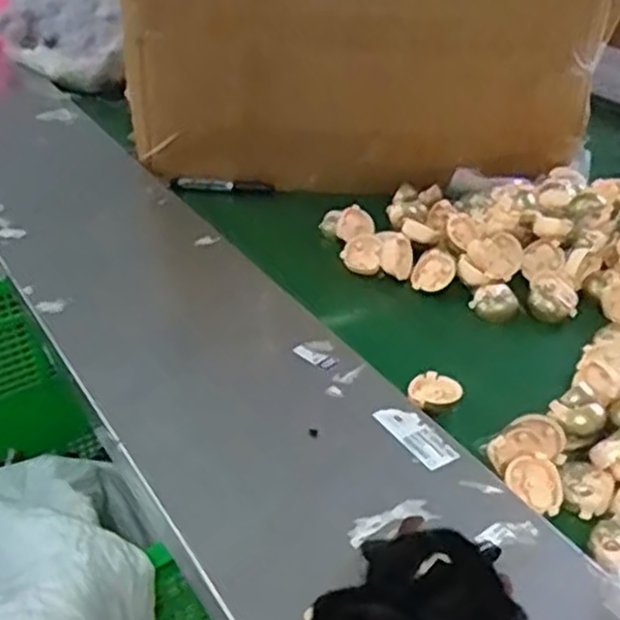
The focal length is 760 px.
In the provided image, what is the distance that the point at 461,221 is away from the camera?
2.948 feet

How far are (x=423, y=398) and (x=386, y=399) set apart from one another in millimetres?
37

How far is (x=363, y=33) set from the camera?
981 millimetres

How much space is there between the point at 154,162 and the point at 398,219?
349 millimetres

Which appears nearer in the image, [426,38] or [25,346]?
[426,38]

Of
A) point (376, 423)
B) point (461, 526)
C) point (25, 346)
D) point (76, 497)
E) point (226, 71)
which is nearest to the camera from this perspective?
point (461, 526)

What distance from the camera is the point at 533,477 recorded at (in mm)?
605

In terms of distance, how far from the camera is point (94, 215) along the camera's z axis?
0.95 meters

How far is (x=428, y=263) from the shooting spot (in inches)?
33.59

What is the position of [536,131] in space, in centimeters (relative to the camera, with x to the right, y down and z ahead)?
(30.0, -23.6, 102.8)

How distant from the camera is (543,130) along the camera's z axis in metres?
1.03

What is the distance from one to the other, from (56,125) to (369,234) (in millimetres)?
534

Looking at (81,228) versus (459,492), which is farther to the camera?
(81,228)

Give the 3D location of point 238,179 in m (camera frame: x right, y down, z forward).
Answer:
(-0.099, -0.180, 1.069)

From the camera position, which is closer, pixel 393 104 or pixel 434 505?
pixel 434 505

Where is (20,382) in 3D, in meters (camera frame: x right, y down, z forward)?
(-0.475, 0.120, 1.241)

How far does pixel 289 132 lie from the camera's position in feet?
3.48

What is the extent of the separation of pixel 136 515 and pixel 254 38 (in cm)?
68.4

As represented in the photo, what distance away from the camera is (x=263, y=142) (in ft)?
3.49

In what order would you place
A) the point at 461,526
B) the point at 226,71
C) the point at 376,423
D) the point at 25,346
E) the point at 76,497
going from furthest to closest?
the point at 25,346, the point at 226,71, the point at 76,497, the point at 376,423, the point at 461,526

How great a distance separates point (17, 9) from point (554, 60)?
927 millimetres

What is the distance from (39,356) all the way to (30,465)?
7.57 inches

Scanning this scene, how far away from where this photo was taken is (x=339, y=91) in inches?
40.74
